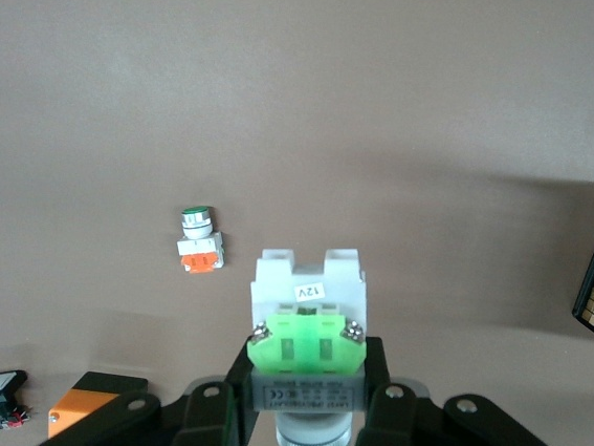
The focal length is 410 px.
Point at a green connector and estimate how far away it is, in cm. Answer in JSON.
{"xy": [304, 341], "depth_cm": 13.1}
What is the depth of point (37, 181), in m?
0.406
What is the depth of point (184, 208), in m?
0.419
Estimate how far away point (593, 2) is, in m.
0.389
